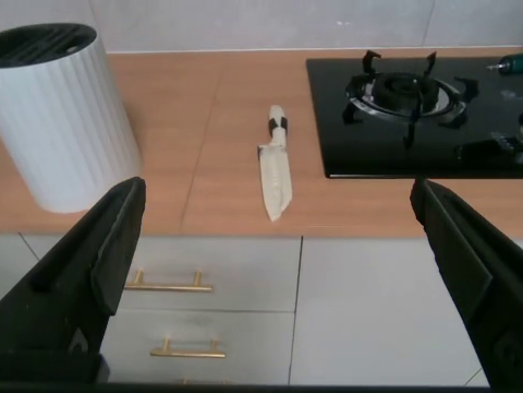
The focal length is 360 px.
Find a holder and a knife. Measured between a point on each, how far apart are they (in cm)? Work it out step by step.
Holder: at (50, 115), depth ≈ 38.2 cm
Knife: at (276, 178), depth ≈ 49.7 cm
Gap in the image plane ≈ 25.9 cm
Depth gap = 49.7 − 38.2 = 11.5 cm
Straight-line distance = √(gap in the image plane² + depth gap²) = √(25.9² + 11.5²) = 28.3 cm
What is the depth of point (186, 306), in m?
0.641
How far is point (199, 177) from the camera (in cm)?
52.2
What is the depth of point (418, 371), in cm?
88.4
